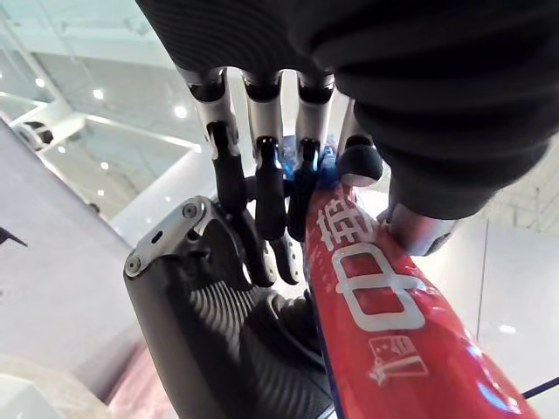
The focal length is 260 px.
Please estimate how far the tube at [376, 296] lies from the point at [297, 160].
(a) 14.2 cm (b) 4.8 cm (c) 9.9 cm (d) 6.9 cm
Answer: c
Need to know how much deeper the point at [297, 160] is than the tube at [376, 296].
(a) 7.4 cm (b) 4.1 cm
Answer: a
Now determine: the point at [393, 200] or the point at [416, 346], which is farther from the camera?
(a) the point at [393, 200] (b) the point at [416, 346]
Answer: a
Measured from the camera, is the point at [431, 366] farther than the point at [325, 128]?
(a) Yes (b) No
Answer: b
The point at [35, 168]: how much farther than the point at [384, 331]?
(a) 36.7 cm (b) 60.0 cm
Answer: a
